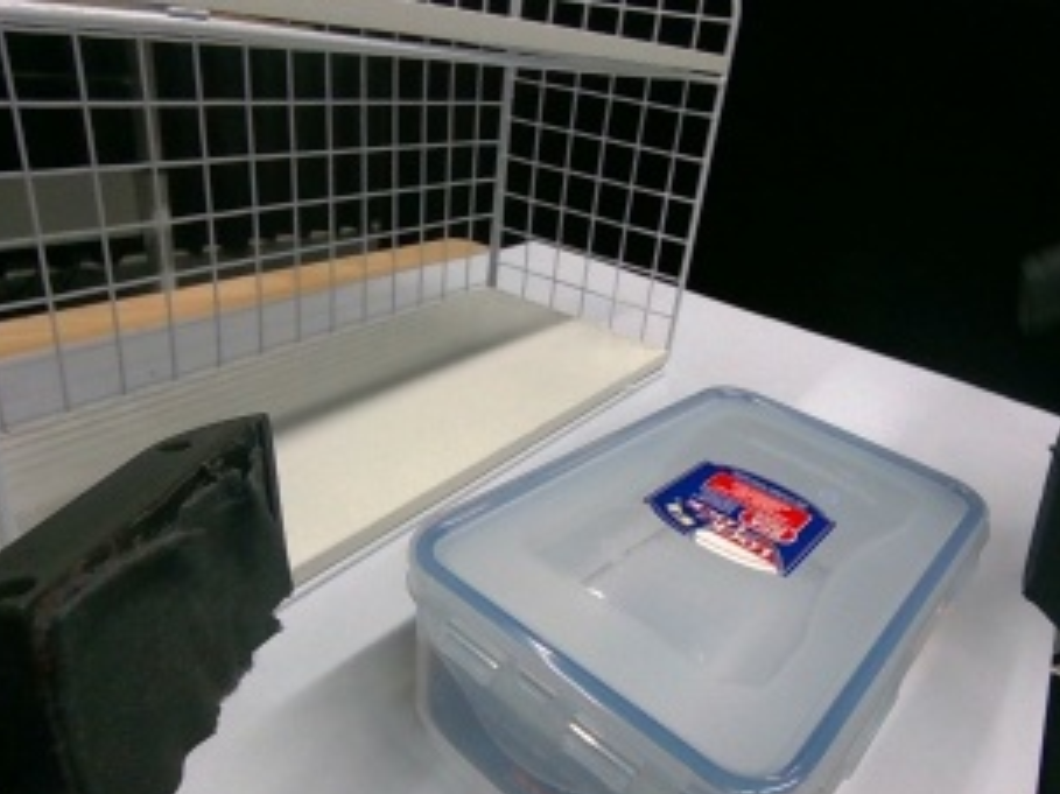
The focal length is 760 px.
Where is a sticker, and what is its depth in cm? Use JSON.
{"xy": [722, 505], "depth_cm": 25.6}
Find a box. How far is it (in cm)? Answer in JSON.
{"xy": [680, 596], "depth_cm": 21.2}
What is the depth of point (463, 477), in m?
0.35
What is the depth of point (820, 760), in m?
0.17
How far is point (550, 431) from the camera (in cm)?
41.3
